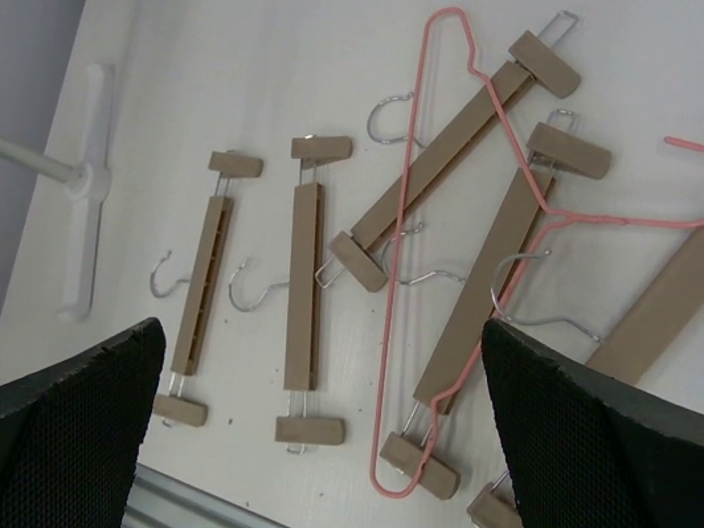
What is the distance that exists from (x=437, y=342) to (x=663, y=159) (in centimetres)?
19.6

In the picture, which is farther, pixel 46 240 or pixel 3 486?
pixel 46 240

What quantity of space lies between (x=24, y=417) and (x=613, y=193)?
37.0 cm

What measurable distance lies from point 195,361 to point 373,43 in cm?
36.1

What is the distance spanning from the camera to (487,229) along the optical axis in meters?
0.399

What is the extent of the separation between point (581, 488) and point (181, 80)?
0.665 metres

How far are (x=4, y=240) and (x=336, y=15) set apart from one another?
644mm

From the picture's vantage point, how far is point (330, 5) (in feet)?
1.765

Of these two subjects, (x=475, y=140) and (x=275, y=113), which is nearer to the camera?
(x=475, y=140)

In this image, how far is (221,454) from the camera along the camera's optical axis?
482 millimetres

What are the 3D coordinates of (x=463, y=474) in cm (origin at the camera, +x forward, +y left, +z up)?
(37.0, -7.9, -14.9)

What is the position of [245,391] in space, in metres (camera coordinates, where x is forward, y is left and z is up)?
(0.484, 0.100, -0.119)

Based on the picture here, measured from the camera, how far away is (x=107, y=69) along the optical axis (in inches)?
28.28

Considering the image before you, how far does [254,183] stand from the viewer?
53.6 cm

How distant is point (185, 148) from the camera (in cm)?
60.8

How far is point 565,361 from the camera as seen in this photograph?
0.365 feet

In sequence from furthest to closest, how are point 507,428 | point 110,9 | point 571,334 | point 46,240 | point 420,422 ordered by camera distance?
point 110,9
point 46,240
point 420,422
point 571,334
point 507,428

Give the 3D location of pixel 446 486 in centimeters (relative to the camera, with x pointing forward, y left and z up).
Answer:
(35.3, -6.4, -15.0)

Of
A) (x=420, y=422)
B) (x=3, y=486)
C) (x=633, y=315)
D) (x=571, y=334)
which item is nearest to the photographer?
(x=3, y=486)

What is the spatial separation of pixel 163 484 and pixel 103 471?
458 millimetres

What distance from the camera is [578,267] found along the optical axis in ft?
1.185

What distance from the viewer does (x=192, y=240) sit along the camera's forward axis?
1.861 feet

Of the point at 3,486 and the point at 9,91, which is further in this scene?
the point at 9,91
